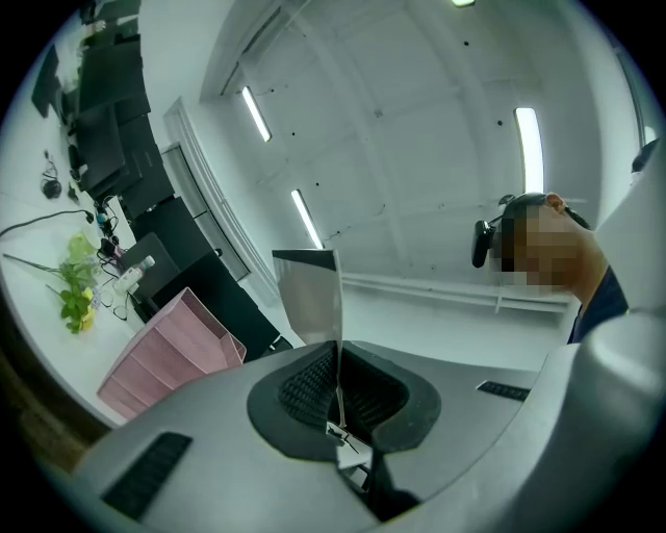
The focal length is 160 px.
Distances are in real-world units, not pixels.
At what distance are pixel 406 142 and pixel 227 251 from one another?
3737mm

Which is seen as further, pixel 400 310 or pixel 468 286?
pixel 400 310

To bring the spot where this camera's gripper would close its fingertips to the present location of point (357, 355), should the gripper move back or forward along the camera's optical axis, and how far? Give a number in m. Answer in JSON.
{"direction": "back", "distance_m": 0.029}

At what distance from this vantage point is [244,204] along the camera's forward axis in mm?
2841

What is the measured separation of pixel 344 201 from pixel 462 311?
2570 millimetres

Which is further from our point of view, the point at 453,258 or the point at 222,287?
the point at 453,258

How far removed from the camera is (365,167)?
2012 mm

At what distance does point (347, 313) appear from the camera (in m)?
2.734

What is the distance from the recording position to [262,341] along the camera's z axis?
67.8cm

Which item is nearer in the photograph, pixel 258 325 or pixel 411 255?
pixel 258 325

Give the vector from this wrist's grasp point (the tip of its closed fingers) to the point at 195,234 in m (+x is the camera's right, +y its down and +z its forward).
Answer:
(-0.794, -0.228, 0.604)

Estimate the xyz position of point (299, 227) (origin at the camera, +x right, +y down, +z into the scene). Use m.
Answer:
(-0.792, -0.878, 3.518)

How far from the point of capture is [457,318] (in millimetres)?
1858

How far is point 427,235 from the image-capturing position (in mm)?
2070

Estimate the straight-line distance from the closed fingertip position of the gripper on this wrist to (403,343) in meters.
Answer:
2.297

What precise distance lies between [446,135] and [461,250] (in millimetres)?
1483

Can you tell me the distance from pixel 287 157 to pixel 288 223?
144.6 centimetres

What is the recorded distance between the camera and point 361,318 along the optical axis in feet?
8.387

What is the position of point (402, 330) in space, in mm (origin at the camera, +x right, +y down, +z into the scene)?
(1004, 955, 2100)

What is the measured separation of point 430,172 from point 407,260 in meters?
1.430

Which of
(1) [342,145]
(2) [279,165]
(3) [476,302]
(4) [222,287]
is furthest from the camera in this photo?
(2) [279,165]

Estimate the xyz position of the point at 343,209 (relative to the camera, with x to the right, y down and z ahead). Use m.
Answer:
(0.185, -0.999, 2.717)

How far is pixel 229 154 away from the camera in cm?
244.6

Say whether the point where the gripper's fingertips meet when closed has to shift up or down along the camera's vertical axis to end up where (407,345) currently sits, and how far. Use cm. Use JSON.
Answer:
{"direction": "down", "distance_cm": 103.3}

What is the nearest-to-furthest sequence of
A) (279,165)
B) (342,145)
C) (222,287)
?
1. (222,287)
2. (342,145)
3. (279,165)

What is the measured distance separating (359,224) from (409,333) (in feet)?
6.375

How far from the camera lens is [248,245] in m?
2.982
